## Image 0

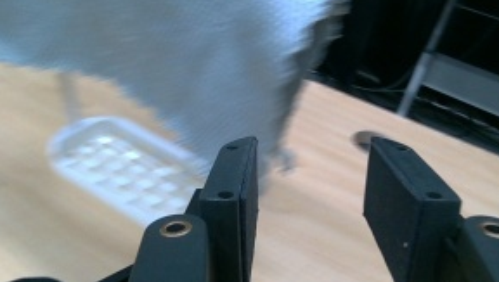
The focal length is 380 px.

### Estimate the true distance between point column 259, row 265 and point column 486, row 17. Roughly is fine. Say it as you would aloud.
One thousand seven hundred seventy-two millimetres

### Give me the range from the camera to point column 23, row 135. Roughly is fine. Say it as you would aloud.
Three hundred forty millimetres

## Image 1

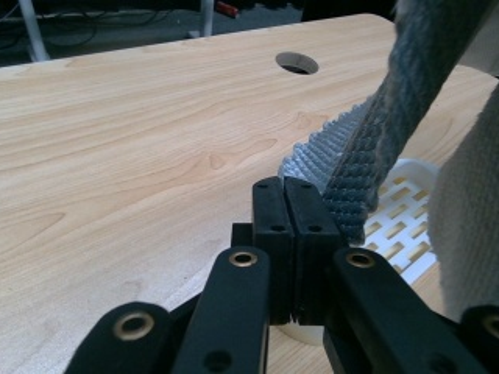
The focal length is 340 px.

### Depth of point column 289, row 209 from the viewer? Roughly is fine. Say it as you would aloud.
Ninety-three millimetres

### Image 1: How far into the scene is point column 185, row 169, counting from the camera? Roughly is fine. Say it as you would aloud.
Two hundred forty millimetres

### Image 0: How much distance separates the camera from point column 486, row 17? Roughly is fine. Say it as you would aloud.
One thousand five hundred sixty-three millimetres

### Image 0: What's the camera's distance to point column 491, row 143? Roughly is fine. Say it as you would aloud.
One thousand six hundred eighty-five millimetres

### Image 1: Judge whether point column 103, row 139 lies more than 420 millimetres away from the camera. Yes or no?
No

